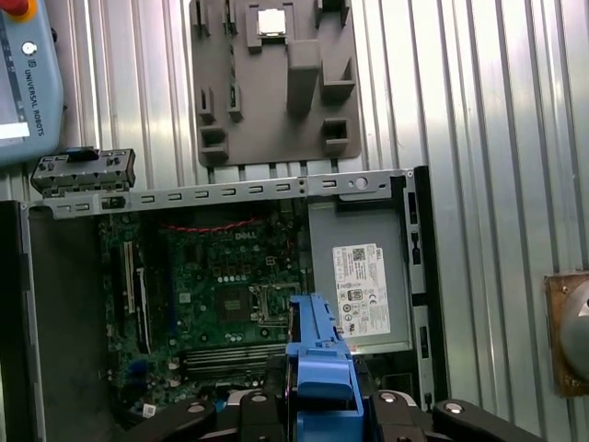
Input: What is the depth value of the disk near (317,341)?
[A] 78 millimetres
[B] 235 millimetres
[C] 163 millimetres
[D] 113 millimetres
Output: C
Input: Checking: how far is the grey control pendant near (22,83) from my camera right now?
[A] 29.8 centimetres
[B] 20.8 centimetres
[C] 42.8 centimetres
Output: C
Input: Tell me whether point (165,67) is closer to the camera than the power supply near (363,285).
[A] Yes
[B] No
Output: B
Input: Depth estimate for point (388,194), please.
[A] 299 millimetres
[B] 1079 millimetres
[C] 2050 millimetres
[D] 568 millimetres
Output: A
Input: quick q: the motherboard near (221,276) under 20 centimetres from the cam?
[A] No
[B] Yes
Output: A
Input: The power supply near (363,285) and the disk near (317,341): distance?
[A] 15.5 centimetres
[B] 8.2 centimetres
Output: A
